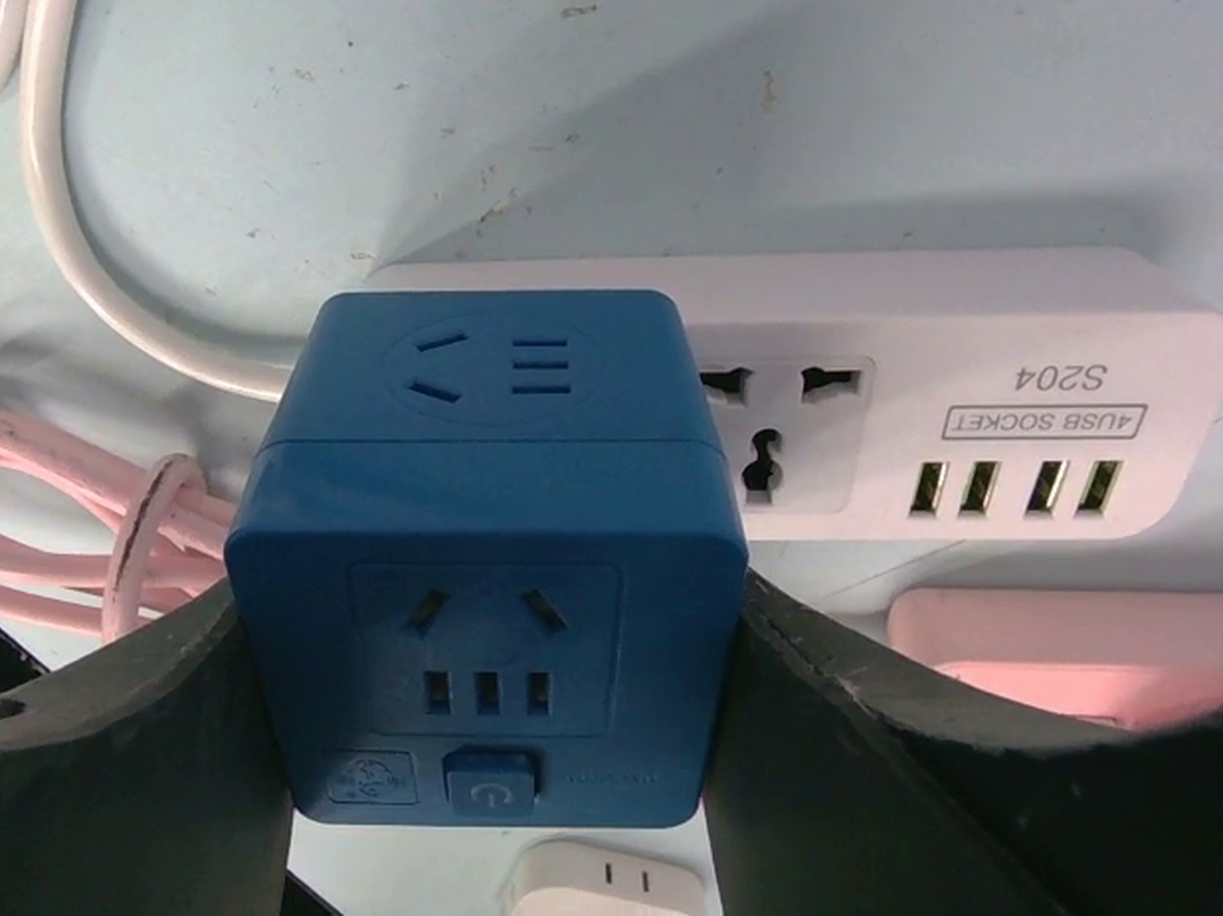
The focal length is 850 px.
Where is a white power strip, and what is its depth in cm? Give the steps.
Pixel: (964, 396)
Edge pixels: (806, 256), (812, 537)
Apparent size = √((812 − 806)² + (537 − 256)²) = 281 px
Physical size ≈ 5.4 cm
Depth = focal length × physical size / apparent size = 850 × 5.4 / 281 = 16.3 cm
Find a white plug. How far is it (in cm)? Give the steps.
Pixel: (574, 877)
Edge pixels: (511, 878), (697, 878)
Apparent size = 697 − 511 = 186 px
Physical size ≈ 6.4 cm
Depth = focal length × physical size / apparent size = 850 × 6.4 / 186 = 29.2 cm
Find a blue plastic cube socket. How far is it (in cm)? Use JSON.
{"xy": [487, 549], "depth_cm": 9.5}
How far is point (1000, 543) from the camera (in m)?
0.204
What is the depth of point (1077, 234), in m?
0.162
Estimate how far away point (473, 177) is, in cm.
16.4
